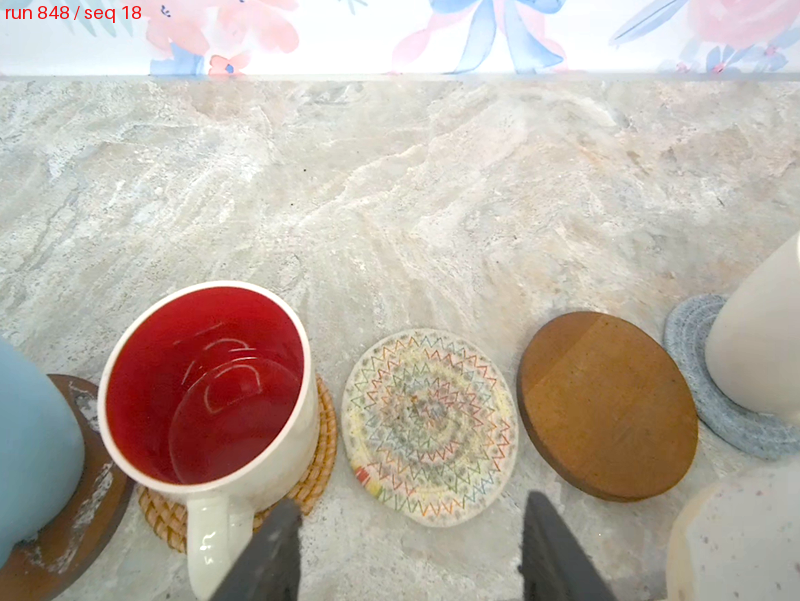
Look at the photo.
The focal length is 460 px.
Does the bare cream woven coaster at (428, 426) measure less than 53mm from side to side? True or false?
false
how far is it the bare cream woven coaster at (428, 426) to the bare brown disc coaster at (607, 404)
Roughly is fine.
110mm
